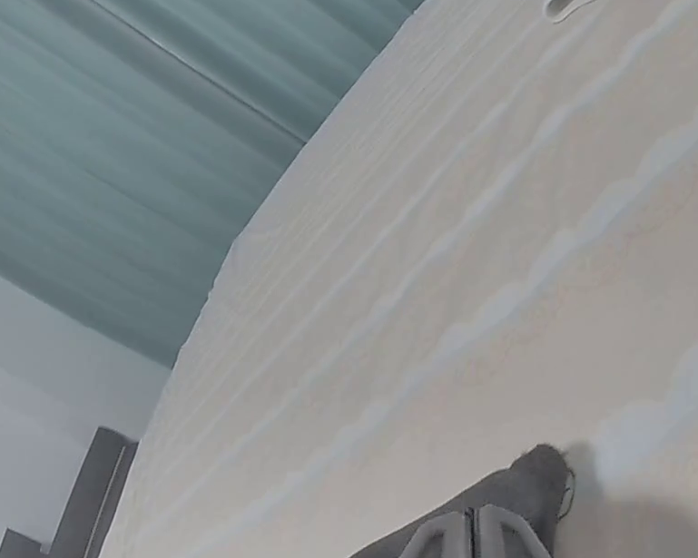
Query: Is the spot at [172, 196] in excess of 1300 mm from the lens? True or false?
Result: True
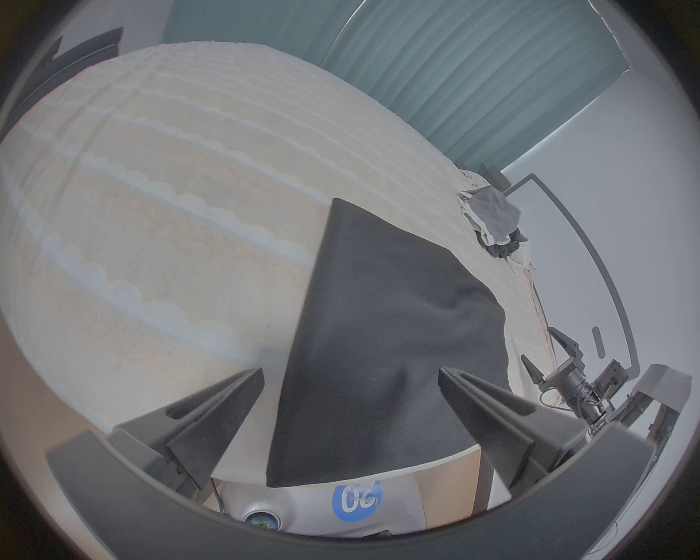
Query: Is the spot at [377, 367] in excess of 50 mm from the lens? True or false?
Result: True
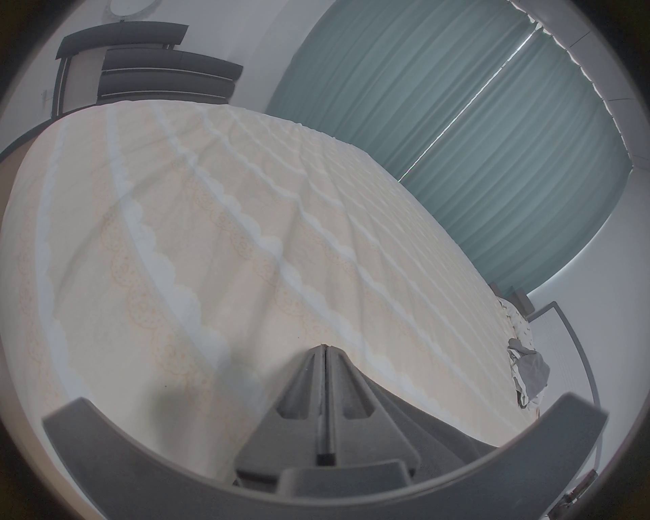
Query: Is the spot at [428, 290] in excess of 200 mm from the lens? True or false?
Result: True
